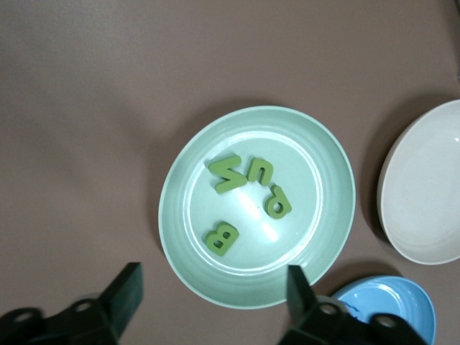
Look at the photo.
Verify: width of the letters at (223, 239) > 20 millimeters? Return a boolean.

True

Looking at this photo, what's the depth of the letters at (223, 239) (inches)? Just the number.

10.7

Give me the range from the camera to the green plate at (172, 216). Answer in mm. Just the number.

249

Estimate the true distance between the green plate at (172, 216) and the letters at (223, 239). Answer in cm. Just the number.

5.7

